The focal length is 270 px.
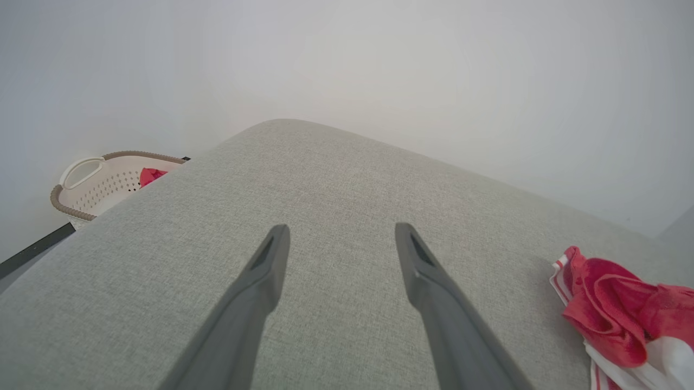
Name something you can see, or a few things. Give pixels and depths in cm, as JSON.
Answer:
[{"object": "garment", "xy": [612, 314], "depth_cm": 19.0}]

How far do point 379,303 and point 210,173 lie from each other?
0.234 meters

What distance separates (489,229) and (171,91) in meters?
0.843

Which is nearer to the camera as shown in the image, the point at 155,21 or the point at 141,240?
the point at 141,240

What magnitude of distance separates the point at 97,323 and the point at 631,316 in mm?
376

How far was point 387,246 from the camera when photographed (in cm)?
25.6

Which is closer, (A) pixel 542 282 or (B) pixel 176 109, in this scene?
(A) pixel 542 282

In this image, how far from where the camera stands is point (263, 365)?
16.9 centimetres

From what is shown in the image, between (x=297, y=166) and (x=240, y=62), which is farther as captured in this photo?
(x=240, y=62)

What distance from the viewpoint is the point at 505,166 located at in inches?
25.09

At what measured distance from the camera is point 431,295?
0.235 feet

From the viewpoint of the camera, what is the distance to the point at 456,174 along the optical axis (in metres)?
0.395

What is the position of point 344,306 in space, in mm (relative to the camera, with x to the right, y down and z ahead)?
(-1, 91, 205)

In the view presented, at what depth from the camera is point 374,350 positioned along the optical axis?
187 mm

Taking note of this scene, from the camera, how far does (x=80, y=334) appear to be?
15.5 cm

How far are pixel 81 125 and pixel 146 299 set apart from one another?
0.578 meters

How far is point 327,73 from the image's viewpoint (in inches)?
24.54

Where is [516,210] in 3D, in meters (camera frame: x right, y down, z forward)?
(0.220, 0.029, 0.340)
